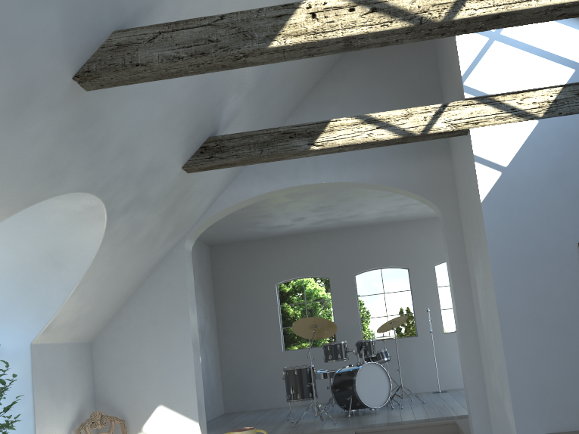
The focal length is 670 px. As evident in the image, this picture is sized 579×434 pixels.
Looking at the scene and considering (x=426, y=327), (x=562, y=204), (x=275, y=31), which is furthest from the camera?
(x=426, y=327)

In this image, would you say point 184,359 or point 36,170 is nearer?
point 36,170

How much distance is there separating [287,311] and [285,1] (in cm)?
750

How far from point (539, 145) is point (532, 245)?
0.79m

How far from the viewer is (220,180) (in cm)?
651

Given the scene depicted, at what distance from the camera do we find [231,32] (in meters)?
3.56

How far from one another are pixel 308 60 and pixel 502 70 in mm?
1766

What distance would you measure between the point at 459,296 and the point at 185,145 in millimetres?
2938

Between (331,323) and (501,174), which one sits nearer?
(501,174)

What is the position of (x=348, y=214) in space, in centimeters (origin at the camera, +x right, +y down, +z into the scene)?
(92, -4, 1044)

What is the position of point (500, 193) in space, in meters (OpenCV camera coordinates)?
(1.64, -0.18, 5.17)

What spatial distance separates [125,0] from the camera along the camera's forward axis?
3.56m

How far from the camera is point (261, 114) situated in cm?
618

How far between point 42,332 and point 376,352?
524 cm

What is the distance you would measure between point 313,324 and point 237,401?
323 cm

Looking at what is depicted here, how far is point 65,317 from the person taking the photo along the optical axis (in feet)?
19.0

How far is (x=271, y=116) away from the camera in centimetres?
641

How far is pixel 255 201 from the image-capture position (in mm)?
6958

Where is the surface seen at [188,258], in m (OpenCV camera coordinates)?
(-1.03, 0.43, 6.88)

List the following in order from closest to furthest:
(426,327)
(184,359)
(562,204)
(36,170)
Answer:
(36,170)
(562,204)
(184,359)
(426,327)

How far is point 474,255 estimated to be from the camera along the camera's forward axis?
5.81m

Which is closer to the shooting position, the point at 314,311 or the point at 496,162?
the point at 496,162

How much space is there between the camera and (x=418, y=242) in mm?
11565
